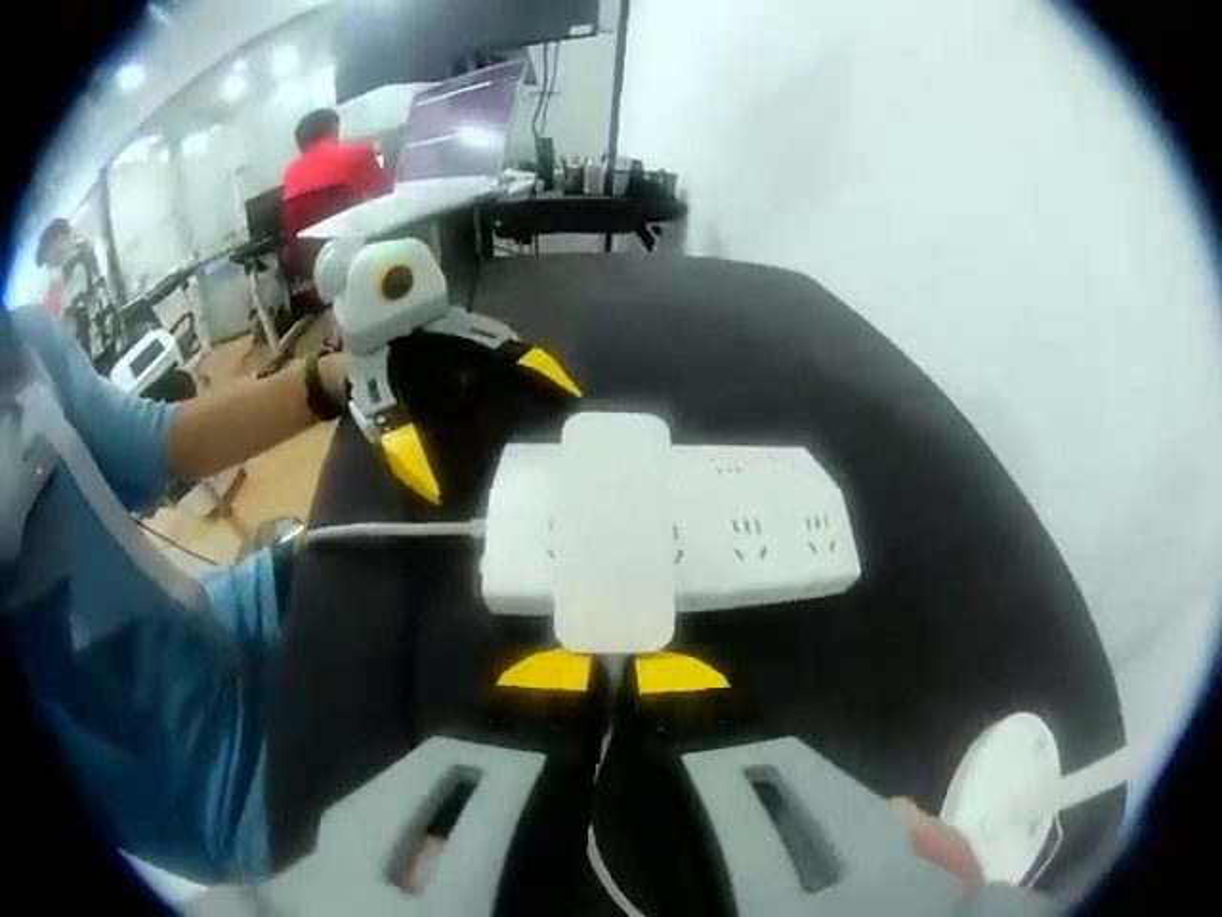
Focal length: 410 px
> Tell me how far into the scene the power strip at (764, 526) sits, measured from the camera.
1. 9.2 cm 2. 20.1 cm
2
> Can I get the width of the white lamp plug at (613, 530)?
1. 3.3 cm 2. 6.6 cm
1
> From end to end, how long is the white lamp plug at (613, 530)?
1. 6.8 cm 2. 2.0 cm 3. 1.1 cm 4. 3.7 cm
1
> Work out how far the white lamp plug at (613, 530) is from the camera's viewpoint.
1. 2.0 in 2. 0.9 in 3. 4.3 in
3
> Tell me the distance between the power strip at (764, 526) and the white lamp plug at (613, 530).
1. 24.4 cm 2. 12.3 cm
2
